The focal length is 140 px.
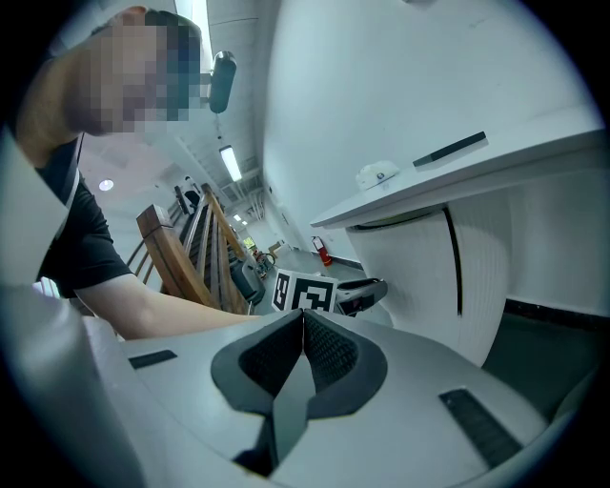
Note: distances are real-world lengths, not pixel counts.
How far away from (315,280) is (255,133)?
9.243ft

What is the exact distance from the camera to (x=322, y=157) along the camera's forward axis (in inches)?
41.62

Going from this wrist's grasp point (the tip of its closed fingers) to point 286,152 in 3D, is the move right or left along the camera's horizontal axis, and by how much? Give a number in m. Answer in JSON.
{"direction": "left", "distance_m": 0.220}

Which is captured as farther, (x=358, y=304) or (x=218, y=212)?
(x=218, y=212)

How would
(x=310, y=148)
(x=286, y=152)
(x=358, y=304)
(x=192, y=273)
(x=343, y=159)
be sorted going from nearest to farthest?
(x=358, y=304)
(x=192, y=273)
(x=343, y=159)
(x=310, y=148)
(x=286, y=152)

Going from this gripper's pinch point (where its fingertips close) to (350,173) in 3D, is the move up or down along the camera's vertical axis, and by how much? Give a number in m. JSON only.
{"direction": "up", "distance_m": 0.521}

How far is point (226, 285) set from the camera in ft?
4.69

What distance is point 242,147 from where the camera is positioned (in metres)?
2.29

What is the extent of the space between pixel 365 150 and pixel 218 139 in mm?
2299

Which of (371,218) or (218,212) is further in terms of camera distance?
(218,212)

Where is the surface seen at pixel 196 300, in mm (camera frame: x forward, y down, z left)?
(652, 322, 599)

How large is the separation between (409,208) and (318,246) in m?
1.82

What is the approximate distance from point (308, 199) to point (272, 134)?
979 millimetres

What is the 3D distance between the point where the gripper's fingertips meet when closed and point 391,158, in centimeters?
79.6

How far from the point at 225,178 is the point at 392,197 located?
3769 millimetres

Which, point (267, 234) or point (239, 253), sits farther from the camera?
point (267, 234)

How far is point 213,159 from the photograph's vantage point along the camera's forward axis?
2.16 metres

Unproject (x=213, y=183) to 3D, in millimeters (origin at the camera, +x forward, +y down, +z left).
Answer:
(2552, -1216, 1905)

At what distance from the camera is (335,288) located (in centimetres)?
18.1

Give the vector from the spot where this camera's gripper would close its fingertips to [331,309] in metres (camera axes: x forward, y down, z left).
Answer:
(0.070, 0.035, -0.041)

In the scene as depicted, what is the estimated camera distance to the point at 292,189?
6.733 feet

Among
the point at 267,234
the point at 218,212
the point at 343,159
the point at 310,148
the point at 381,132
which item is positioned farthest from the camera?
the point at 267,234

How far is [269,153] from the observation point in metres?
2.06

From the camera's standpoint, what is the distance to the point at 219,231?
2.29 meters

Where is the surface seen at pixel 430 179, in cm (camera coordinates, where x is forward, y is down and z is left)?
(8.2, -4.7, -9.3)

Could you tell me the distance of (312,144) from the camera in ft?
3.48

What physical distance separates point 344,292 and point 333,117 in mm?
994
